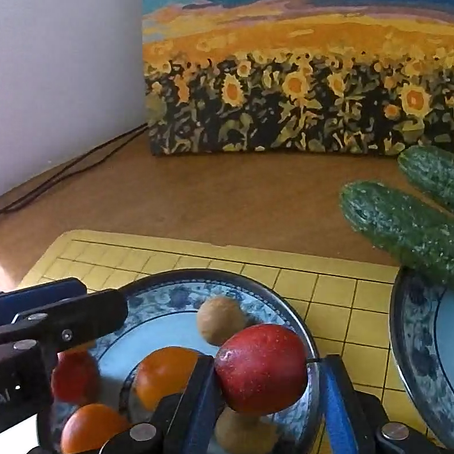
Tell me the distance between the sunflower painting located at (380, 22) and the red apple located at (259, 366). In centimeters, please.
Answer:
Approx. 30.4 centimeters
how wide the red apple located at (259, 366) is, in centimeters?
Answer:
Approx. 2.9 centimeters
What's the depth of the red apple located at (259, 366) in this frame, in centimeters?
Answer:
Approx. 10.5 centimeters
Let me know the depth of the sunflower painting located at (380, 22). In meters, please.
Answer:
Approx. 0.244 meters
